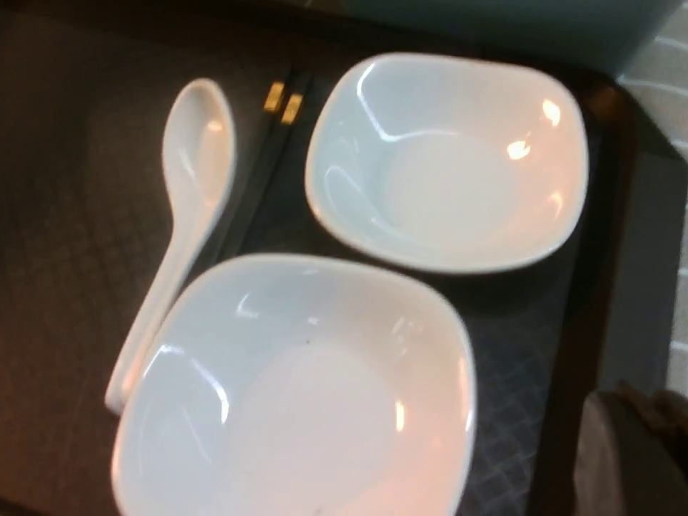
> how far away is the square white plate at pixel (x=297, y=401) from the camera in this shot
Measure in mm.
approx. 277 mm
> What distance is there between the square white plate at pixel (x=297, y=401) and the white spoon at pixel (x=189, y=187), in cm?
approx. 13.1 cm
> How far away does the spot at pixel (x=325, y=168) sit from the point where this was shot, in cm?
approx. 31.7 cm
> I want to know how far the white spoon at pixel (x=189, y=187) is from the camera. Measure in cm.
approx. 34.2 cm
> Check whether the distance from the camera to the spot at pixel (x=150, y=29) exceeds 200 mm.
yes
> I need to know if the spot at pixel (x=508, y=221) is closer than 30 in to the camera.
yes
